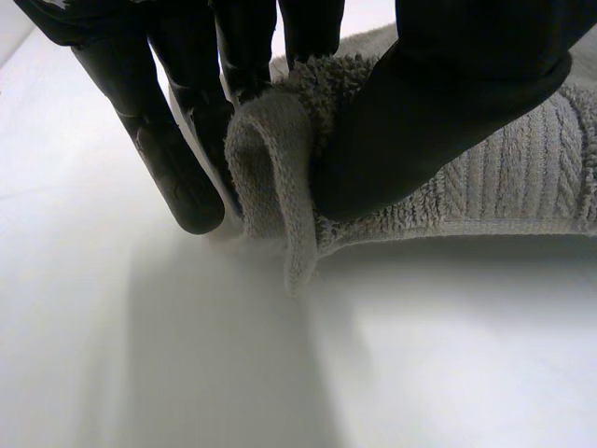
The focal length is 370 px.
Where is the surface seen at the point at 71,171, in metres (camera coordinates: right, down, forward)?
(-0.173, -0.042, 0.275)

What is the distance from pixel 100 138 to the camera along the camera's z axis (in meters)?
0.304

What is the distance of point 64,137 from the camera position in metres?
0.313

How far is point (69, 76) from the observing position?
412mm

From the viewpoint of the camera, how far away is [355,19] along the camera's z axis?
0.429 metres

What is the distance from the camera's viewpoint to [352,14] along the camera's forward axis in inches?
17.27

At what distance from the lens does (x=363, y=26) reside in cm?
41.3

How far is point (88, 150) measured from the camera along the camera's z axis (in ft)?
0.962

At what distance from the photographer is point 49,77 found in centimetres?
41.5

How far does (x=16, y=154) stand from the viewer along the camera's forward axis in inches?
12.03
